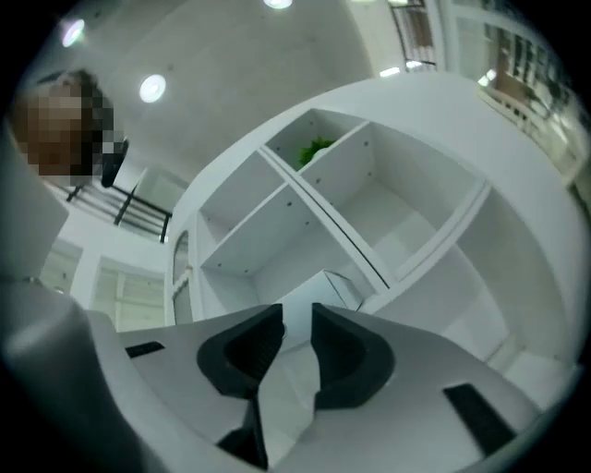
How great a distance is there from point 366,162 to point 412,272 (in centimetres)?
38.6

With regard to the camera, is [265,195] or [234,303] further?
[265,195]

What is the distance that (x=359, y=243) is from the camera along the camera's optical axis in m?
0.21

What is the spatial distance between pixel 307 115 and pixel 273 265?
643 mm

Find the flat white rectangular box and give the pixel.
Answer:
[319, 291]

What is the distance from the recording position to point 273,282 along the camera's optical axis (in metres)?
0.54

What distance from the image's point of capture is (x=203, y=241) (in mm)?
486

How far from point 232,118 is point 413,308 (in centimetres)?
413.6

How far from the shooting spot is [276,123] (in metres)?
1.14

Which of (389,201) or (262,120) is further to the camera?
(262,120)

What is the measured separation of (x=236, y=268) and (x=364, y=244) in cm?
45.8

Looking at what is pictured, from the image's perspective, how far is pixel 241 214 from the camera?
69.8cm

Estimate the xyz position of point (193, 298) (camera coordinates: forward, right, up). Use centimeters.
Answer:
(34.4, -31.4, -18.8)

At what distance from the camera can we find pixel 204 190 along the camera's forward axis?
53.02 inches

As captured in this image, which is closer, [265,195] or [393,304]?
[393,304]

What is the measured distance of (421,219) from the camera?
1.196ft

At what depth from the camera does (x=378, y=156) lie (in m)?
0.38

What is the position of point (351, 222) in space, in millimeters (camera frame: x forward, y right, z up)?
(480, 193, 52)
